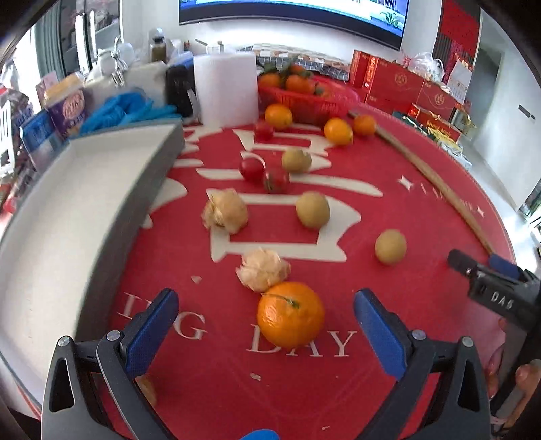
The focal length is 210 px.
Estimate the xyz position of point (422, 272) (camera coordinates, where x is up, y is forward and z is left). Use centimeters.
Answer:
(-3.5, 13.8, -13.4)

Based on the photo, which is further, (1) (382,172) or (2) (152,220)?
(1) (382,172)

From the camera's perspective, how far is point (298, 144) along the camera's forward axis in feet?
0.750

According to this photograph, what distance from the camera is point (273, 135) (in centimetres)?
23.8

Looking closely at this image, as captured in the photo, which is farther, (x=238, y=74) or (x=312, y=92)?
(x=312, y=92)

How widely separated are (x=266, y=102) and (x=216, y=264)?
0.239 metres

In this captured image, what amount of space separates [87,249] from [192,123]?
21.3 cm

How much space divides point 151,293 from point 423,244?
0.230 meters

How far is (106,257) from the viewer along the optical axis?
10.1 centimetres

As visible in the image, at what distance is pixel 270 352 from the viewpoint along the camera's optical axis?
0.104 m

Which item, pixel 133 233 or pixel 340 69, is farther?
pixel 340 69

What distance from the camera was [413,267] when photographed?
14.0 centimetres

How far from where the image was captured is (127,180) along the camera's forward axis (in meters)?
0.176

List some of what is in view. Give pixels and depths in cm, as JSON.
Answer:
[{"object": "red basket", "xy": [311, 102], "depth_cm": 21.9}, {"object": "grey tray", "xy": [101, 210], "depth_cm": 15.2}, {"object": "red tablecloth", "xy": [423, 217], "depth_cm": 17.7}, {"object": "orange", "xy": [290, 315], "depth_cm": 9.2}]

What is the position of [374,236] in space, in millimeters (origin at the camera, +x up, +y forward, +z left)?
(-5, 157, -91)

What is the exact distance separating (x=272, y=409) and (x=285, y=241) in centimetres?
11.2

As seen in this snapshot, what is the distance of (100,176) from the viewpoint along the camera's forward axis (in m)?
0.180

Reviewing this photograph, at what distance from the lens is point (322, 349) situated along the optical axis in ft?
0.347
